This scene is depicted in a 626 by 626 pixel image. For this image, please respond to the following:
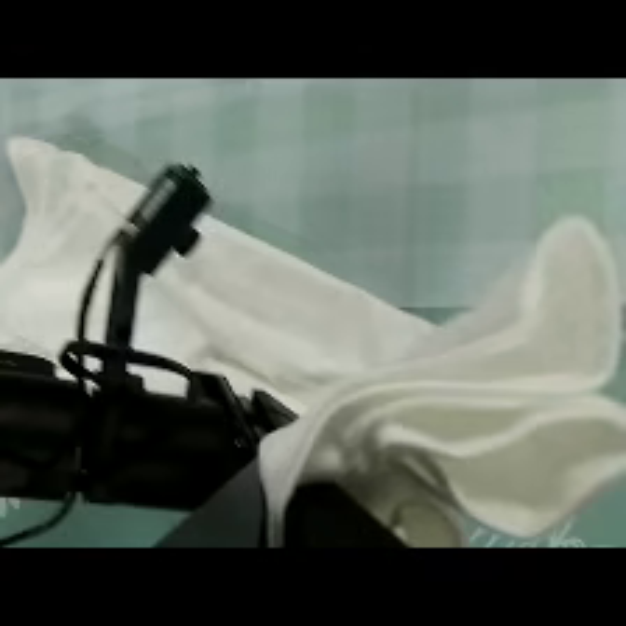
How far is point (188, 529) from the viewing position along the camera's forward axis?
139 mm

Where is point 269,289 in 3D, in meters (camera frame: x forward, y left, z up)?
(0.467, 0.002, 0.043)

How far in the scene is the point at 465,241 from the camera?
15.97 inches

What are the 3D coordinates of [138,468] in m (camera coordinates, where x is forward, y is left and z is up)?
(0.309, 0.064, -0.058)

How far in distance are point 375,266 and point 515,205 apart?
9.5 cm

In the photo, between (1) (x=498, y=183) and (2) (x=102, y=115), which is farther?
(2) (x=102, y=115)

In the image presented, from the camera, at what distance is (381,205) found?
1.424 feet

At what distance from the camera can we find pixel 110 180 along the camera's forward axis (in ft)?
1.802

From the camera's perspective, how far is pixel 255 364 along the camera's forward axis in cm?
46.2

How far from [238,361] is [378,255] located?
0.126m

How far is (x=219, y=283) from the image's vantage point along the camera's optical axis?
484 mm

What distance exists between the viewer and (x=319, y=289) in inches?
17.70

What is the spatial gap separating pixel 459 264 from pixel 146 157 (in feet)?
0.926

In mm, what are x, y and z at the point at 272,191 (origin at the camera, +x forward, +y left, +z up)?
(477, -1, 116)

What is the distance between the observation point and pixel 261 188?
482 mm

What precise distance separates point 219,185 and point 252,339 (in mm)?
128

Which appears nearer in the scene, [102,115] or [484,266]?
[484,266]

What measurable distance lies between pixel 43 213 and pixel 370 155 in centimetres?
30.8

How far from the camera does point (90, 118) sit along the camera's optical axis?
57.8 centimetres
